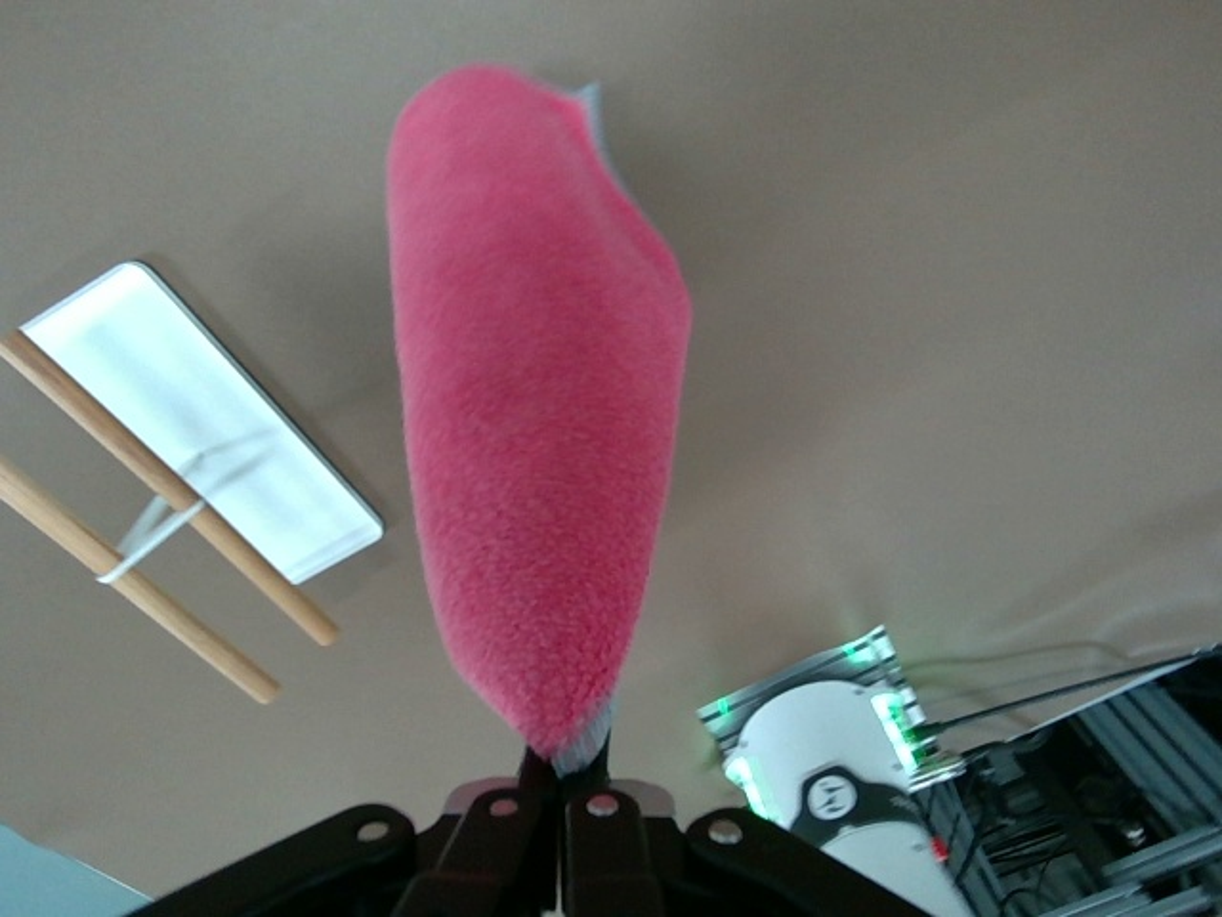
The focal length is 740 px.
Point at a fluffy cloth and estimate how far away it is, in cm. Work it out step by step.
Position in the image: (539, 396)
Opposite edges: (406, 430), (678, 409)
Size in the image = sqrt((678 - 406)^2 + (430 - 409)^2) = 273 px
True size ≈ 6.1 cm
Distance from the camera = focal length * true size / size in the image = 740 * 6.1 / 273 = 16.5 cm
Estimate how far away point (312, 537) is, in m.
0.552
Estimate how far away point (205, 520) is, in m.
0.419
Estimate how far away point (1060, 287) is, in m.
0.539
